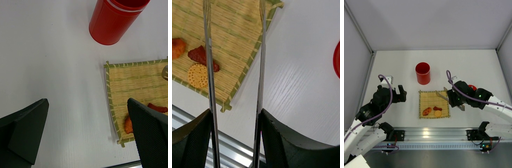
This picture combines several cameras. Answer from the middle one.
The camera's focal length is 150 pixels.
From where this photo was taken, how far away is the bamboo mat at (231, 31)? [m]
about 0.271 metres

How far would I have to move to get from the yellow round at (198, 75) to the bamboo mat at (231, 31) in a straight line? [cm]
about 10.3 centimetres

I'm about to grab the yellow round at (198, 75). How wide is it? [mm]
about 40 millimetres

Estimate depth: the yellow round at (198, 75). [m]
about 0.285 metres

